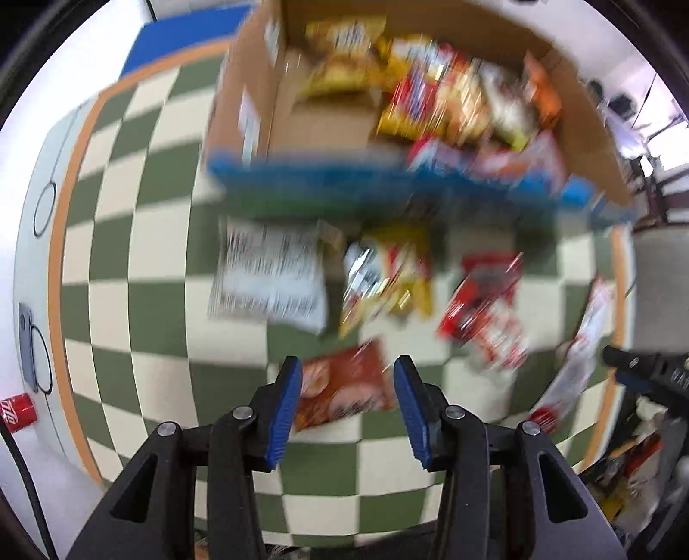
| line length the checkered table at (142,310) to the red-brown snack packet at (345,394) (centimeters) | 22.0 |
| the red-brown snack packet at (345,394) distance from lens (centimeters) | 22.1 |
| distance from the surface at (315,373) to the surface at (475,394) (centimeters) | 16.1 |
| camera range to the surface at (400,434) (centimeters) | 22.7 |
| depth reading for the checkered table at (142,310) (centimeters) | 21.2 |
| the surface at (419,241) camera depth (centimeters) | 21.6 |
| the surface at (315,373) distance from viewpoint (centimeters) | 21.9 |
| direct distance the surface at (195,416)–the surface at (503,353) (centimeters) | 31.3 |
